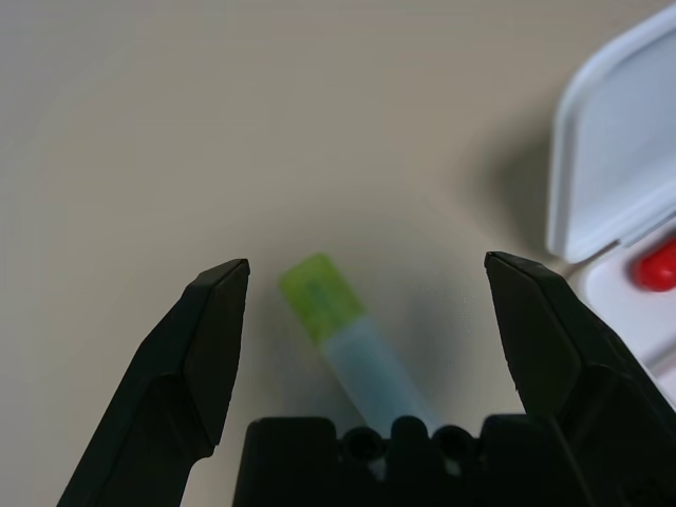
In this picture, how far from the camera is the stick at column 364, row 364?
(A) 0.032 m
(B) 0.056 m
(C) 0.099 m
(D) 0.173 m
D

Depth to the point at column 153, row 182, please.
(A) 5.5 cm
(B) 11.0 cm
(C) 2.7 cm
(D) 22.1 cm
D

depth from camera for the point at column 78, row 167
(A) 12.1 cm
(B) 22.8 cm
B

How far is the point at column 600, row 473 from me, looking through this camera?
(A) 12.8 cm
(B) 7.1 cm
B

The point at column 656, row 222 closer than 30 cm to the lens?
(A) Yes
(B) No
A

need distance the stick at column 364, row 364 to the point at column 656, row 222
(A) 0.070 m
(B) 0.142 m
B

